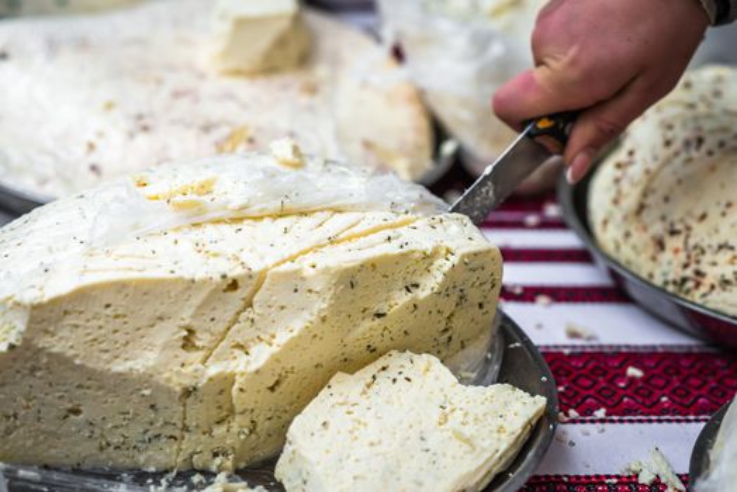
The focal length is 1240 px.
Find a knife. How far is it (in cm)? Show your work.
Location: (515, 165)
Opposite edges: (454, 212), (577, 113)
Apparent size = sqrt((577 - 454)**2 + (212 - 113)**2) = 158 px
Real size ~ 8.8 cm
Depth = focal length * real size / apparent size = 1240 * 8.8 / 158 = 69.1 cm
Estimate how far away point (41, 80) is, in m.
0.901
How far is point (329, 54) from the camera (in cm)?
99.2
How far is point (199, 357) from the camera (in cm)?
58.6
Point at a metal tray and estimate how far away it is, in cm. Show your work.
Location: (705, 446)
Opposite edges: (691, 485), (725, 404)
Apparent size = sqrt((725 - 691)**2 + (485 - 404)**2) = 88 px
Real size ~ 4.2 cm
Depth = focal length * real size / apparent size = 1240 * 4.2 / 88 = 59.2 cm
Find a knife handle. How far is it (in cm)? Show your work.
Location: (553, 130)
Opposite edges: (530, 137), (577, 115)
Apparent size = sqrt((577 - 530)**2 + (137 - 115)**2) = 52 px
Real size ~ 2.8 cm
Depth = focal length * real size / apparent size = 1240 * 2.8 / 52 = 66.8 cm
